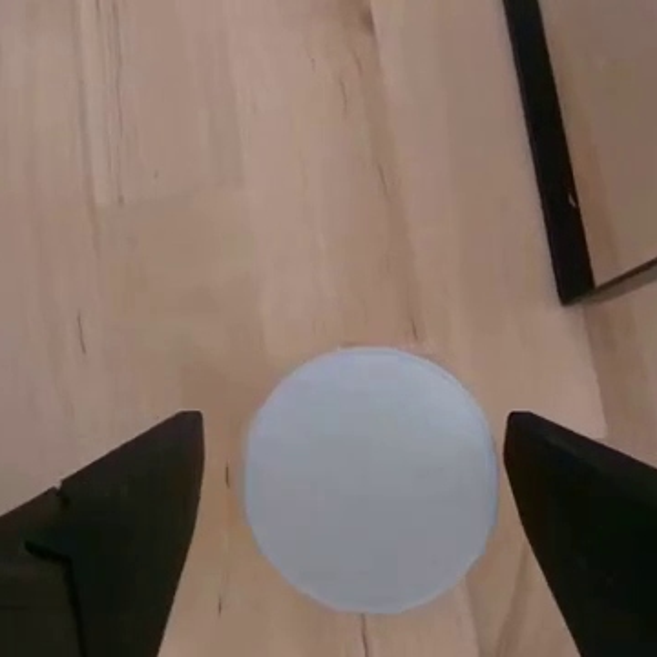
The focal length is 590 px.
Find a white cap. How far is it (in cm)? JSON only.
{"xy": [365, 479], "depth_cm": 9.8}
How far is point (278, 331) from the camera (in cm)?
16.9
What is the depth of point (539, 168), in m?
0.176
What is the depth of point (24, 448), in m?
0.164
